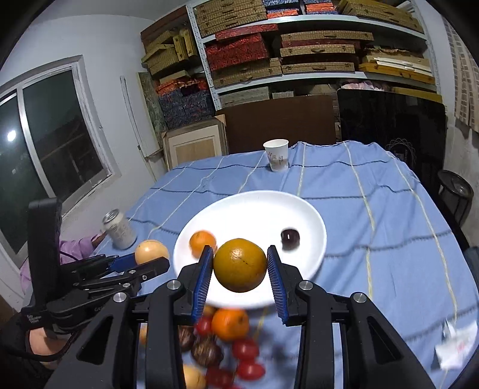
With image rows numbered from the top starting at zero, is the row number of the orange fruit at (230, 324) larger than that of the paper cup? yes
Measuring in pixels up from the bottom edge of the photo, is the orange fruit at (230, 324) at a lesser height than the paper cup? yes
